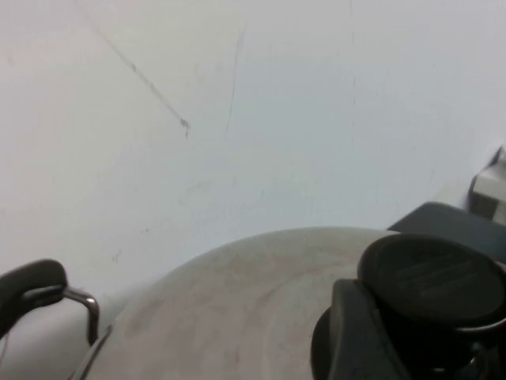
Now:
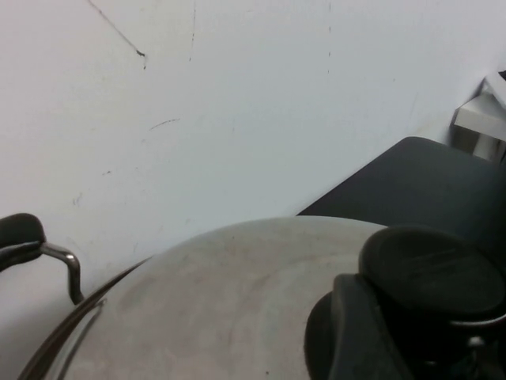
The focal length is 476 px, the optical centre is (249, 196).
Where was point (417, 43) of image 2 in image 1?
[434, 115]
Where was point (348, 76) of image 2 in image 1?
[369, 145]
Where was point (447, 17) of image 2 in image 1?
[462, 91]
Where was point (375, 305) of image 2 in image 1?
on the gripper
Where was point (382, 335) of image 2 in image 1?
on the gripper
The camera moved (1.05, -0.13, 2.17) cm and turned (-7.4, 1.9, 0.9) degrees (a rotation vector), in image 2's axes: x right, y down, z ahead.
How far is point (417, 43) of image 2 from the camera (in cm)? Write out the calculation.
Same point in image 1: (434, 115)
Lens distortion: small
With the camera's turn undone = (434, 115) rotated by (7.4, -1.9, -0.9) degrees = (420, 49)
Parallax in y = 49 - 43 = 6 px, too small to triangulate
Depth ≈ 51.3 cm
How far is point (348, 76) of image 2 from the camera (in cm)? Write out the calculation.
Same point in image 1: (369, 145)
Lens distortion: small
With the camera's turn undone = (369, 145) rotated by (7.4, -1.9, -0.9) degrees = (354, 80)
Parallax in x = 354 - 348 = 6 px, too small to triangulate
Depth ≈ 43.8 cm
